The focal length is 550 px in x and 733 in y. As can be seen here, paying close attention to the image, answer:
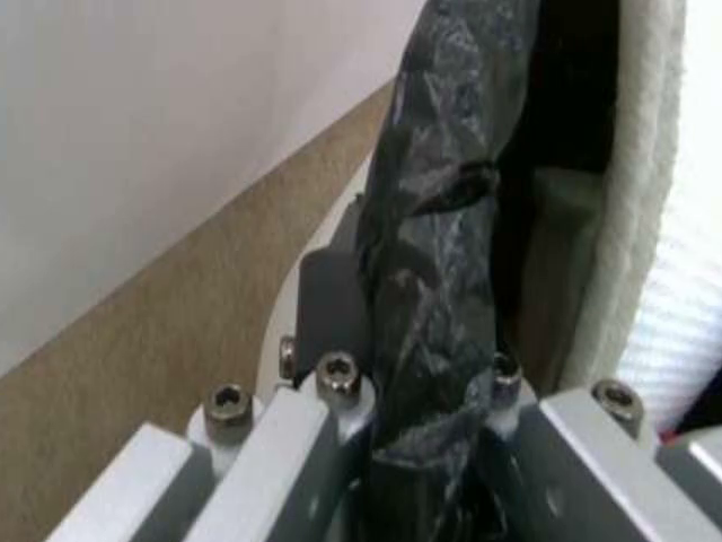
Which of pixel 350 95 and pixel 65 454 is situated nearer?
pixel 65 454

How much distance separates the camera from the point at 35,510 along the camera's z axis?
0.345 metres

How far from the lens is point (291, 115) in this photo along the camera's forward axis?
46.3 cm

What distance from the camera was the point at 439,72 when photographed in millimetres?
102

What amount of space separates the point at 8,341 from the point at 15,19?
17.8 centimetres

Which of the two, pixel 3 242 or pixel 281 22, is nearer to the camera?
pixel 3 242

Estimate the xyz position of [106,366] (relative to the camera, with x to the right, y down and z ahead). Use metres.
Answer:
(-0.183, 0.051, 0.387)

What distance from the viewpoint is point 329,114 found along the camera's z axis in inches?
20.47

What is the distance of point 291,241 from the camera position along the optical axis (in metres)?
0.489

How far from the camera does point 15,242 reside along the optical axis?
30.0 cm

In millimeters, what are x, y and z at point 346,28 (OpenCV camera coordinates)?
(-13, -152, 454)

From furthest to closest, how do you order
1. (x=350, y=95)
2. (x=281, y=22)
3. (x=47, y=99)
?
1. (x=350, y=95)
2. (x=281, y=22)
3. (x=47, y=99)

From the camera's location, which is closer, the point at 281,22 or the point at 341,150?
the point at 281,22

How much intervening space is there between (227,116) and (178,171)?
4.6 centimetres

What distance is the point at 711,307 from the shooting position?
0.141 m

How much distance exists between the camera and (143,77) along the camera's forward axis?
305 mm

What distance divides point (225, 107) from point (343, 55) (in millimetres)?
133

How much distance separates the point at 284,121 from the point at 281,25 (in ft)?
0.281

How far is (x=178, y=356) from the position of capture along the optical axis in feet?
1.357

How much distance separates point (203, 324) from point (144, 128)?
13.9 cm

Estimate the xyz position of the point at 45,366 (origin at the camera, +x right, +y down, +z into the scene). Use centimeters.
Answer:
(-21.8, 4.9, 36.9)

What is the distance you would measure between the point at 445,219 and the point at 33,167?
265 millimetres

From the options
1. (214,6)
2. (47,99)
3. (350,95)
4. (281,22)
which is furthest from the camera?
(350,95)
